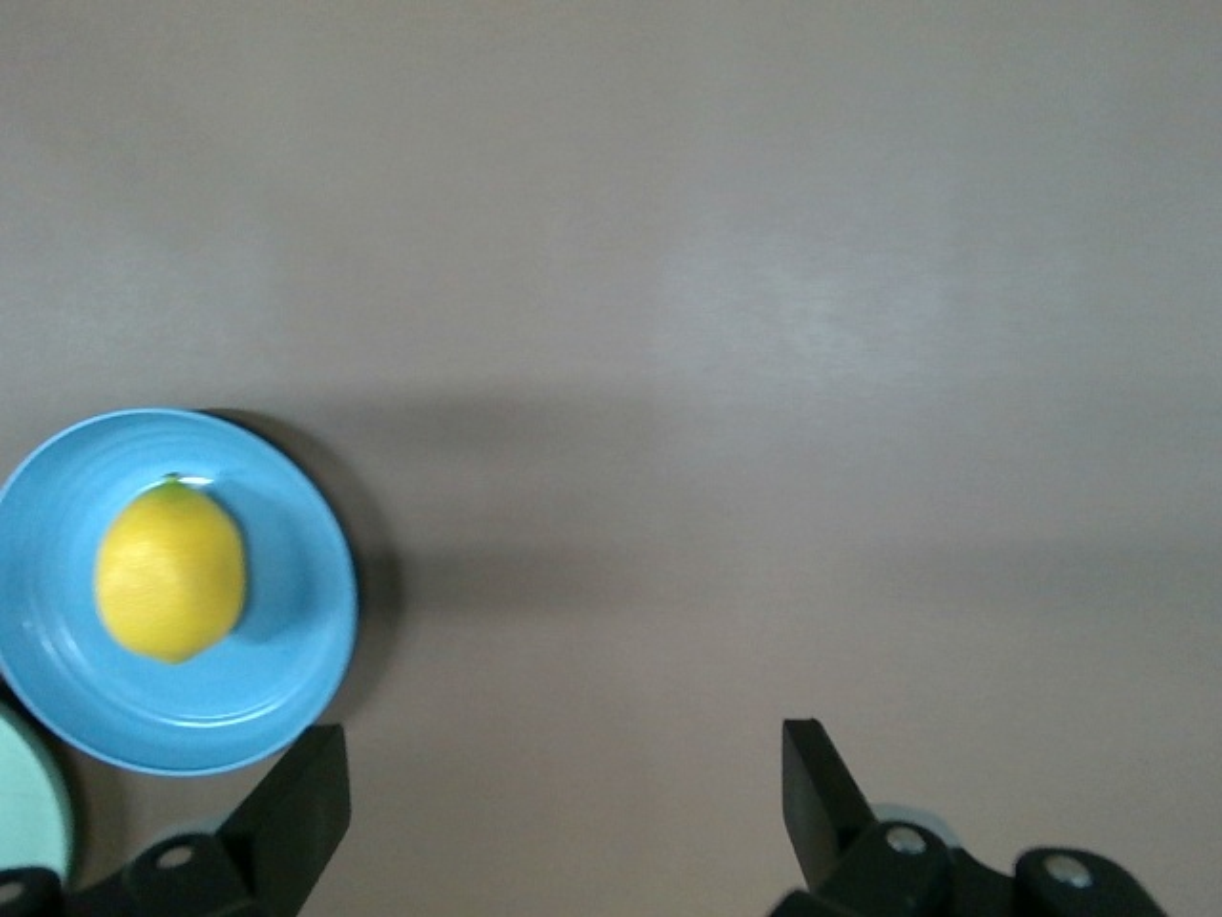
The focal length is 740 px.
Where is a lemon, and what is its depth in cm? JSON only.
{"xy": [168, 570], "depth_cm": 34.0}
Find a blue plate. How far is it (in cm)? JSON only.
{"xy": [296, 660], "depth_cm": 39.6}
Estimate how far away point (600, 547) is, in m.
0.396
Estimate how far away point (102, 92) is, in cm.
37.1
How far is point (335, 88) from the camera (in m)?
0.368
